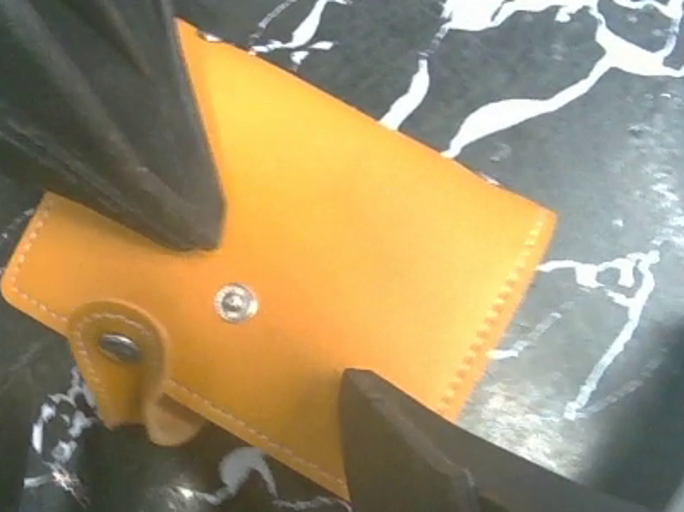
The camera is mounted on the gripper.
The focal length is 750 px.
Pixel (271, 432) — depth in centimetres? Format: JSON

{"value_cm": 16.0}

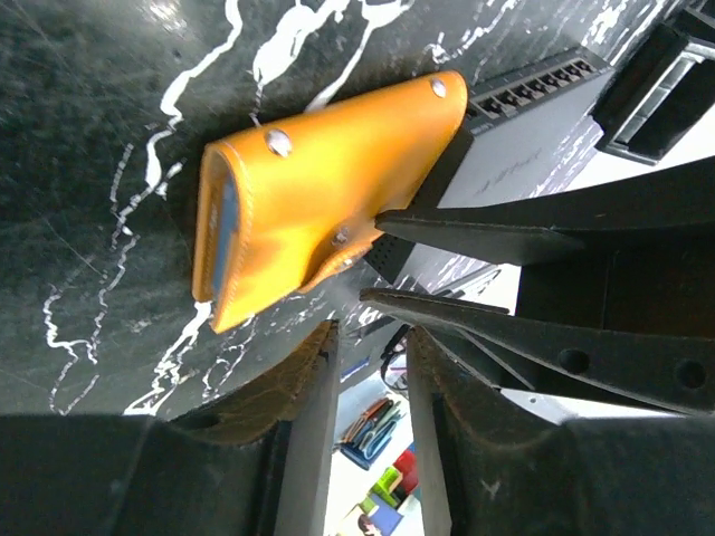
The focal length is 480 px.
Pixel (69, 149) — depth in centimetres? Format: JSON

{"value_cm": 9.6}

